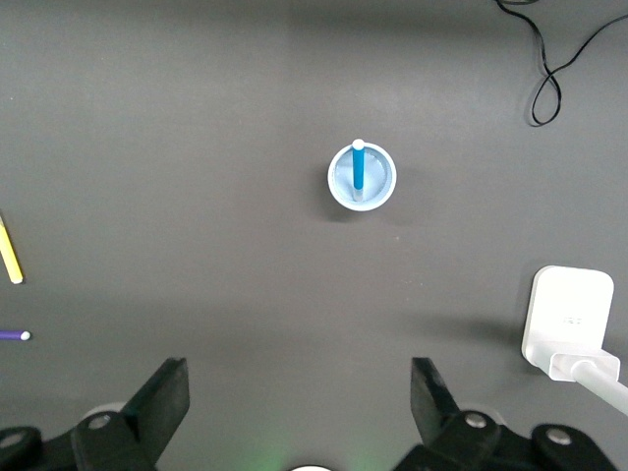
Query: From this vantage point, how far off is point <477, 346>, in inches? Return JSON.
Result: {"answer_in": 24.6}
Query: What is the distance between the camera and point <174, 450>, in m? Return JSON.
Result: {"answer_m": 0.686}
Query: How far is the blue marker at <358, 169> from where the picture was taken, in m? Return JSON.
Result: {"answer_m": 0.517}
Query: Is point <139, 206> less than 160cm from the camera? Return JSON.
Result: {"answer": true}
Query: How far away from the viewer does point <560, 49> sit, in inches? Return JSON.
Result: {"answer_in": 21.8}
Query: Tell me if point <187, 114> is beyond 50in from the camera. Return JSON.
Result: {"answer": false}
